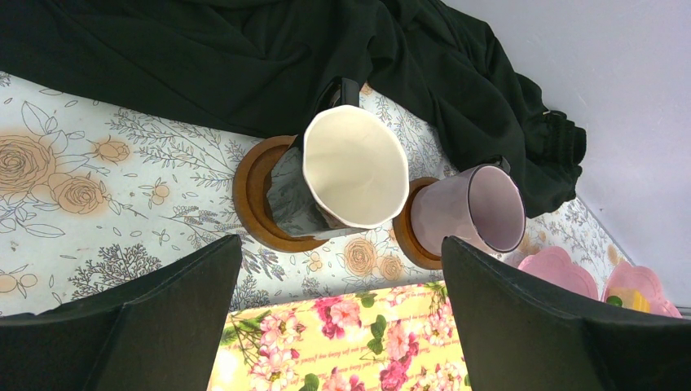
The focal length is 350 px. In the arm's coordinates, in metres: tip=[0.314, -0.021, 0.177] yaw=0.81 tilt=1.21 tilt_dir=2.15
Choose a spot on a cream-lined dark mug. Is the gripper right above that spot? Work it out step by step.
Cream-lined dark mug: at (336, 193)
Where the gripper would land: (236, 269)
Offset right in the image: about 0.073 m
Offset up in the image: about 0.067 m
Image right, in the arm's axes = (cos(yaw), sin(yaw)) = (cos(0.81), sin(0.81)) = (0.689, 0.724)
Image up, in the arm's axes = (-sin(yaw), cos(yaw)) = (-0.724, 0.689)
Move = offset right * image right + offset up * image up = 0.073 * (0.689, 0.724) + 0.067 * (-0.724, 0.689) = (0.002, 0.099) m
New position = tip + move = (0.314, -0.021) + (0.002, 0.099) = (0.316, 0.078) m
Distance to move = sqrt(0.002^2 + 0.099^2) = 0.099 m
Lined up (within 0.02 m)? 0.099 >= 0.02, so no
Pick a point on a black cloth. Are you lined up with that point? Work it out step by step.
Black cloth: at (224, 64)
Where the gripper would land: (236, 269)
Offset right in the image: about -0.033 m
Offset up in the image: about 0.165 m
Image right, in the arm's axes = (cos(yaw), sin(yaw)) = (cos(0.81), sin(0.81)) = (0.689, 0.724)
Image up, in the arm's axes = (-sin(yaw), cos(yaw)) = (-0.724, 0.689)
Move = offset right * image right + offset up * image up = -0.033 * (0.689, 0.724) + 0.165 * (-0.724, 0.689) = (-0.142, 0.090) m
New position = tip + move = (0.314, -0.021) + (-0.142, 0.090) = (0.172, 0.069) m
Distance to move = sqrt((-0.142)^2 + 0.090^2) = 0.168 m
Lined up (within 0.02 m)? 0.168 >= 0.02, so no
